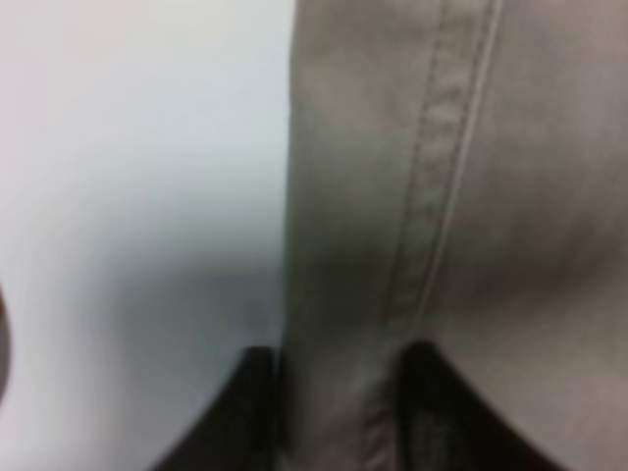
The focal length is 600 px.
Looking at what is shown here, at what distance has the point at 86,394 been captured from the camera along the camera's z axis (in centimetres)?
12.3

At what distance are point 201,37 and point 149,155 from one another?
0.84 inches

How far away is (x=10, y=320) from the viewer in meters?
0.115

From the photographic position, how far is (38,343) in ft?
0.384

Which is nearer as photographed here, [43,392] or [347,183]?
[347,183]

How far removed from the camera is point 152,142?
97 mm

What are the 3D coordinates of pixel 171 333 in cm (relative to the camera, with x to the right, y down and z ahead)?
(-2.8, 1.9, 11.6)

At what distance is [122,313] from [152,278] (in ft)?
0.034

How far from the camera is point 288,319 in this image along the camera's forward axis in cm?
11.2

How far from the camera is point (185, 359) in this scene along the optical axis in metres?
0.119

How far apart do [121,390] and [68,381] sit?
0.035 ft

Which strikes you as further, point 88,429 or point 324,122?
point 88,429

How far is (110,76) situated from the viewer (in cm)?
9.3

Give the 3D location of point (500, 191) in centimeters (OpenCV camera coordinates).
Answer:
(3.1, -0.7, 10.0)

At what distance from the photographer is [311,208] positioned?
0.331 feet

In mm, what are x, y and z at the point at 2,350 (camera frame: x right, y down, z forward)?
(-61, 23, 118)

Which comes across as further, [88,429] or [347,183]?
[88,429]

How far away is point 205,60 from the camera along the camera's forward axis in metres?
0.091

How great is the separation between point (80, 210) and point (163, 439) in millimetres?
54
